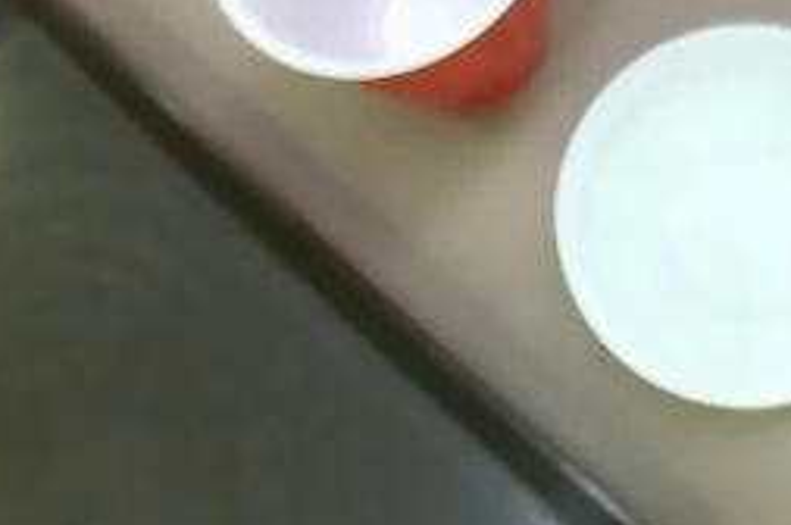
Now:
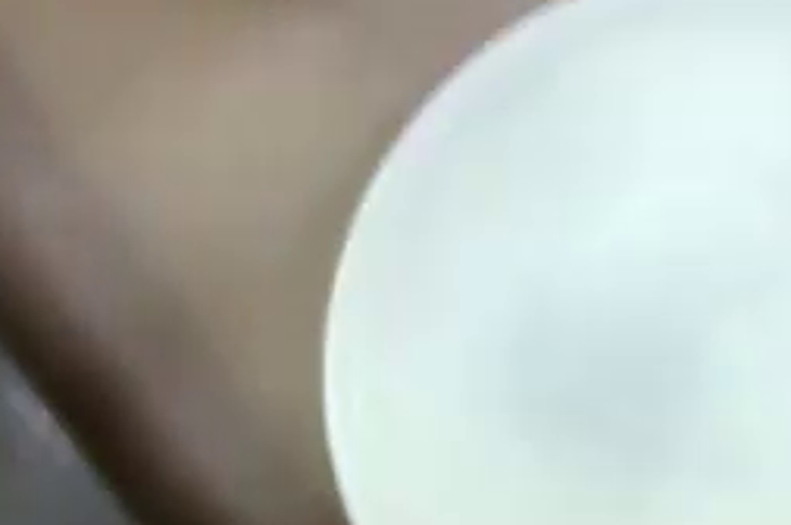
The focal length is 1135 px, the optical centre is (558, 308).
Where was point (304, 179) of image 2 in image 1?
[533, 222]
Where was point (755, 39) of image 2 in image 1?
[713, 70]
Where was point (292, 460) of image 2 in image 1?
[559, 372]
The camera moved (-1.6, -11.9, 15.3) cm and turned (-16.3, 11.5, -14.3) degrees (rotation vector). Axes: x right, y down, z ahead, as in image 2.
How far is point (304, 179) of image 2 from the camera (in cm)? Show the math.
Same point in image 1: (533, 222)
Lens distortion: small
Corrected for the turn = (533, 222) rotated by (16.3, -11.5, 14.3) degrees = (360, -157)
Parallax in y = -157 − 179 = -336 px
Pixels from centre = -157 − 308 = -465 px
Depth = (focal length × move down − pixels from centre × move ahead) ÷ parallax = (1135 × (-11.9) − (-465) × 15.3) ÷ (-336) = (-13506.5 − (-7114.5)) ÷ (-336) = -6392 ÷ (-336) = 19.0 cm
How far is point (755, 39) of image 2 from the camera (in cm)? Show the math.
Same point in image 1: (713, 70)
Lens distortion: too large to triangulate
Depth by eye ≈ 15.0 cm
